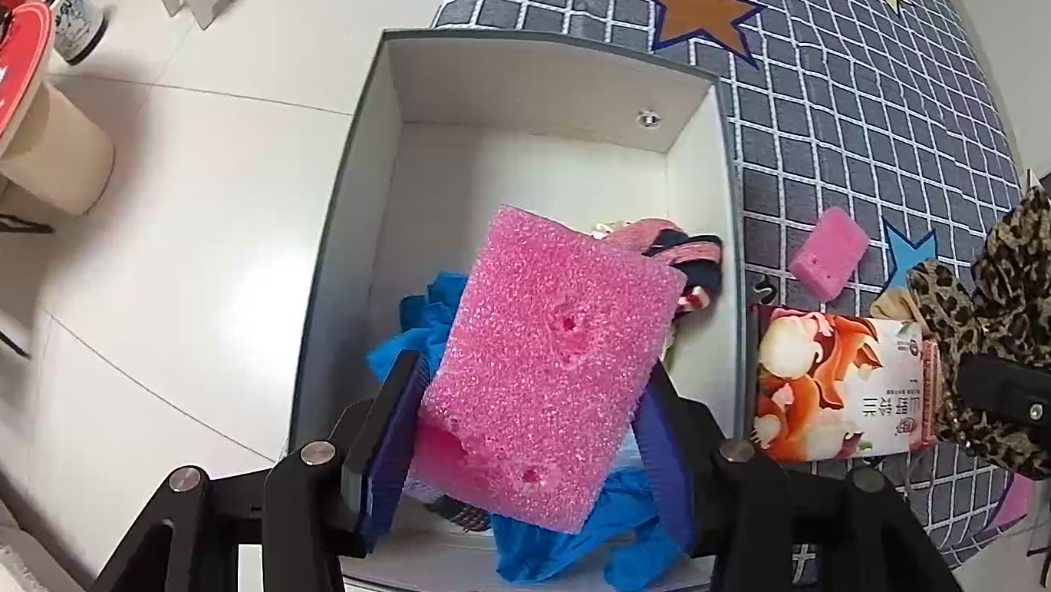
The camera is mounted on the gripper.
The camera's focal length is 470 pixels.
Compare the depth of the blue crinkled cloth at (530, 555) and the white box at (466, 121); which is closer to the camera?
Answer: That's the blue crinkled cloth.
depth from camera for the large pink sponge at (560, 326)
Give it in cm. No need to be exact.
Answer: I'd say 10 cm.
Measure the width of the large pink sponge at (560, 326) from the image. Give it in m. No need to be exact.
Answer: Maybe 0.05 m.
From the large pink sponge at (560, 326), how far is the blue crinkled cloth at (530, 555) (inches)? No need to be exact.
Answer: Estimated: 6 in.
